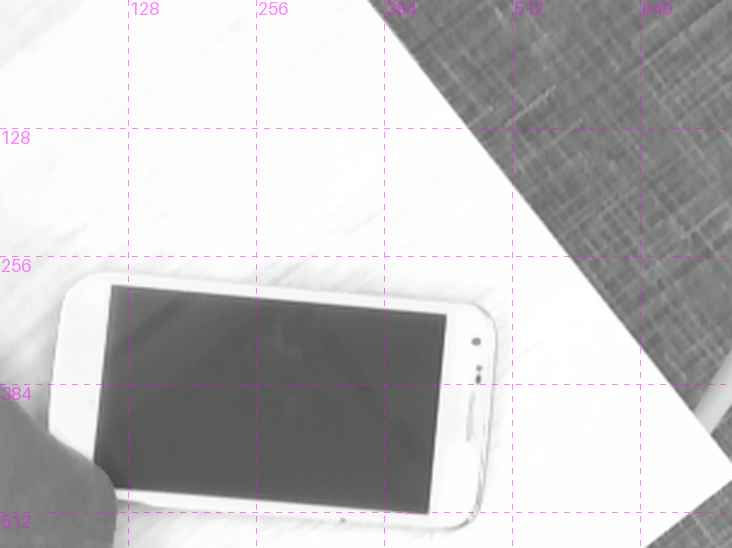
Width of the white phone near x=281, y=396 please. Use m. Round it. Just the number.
0.07
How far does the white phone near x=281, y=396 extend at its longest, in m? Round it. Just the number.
0.13
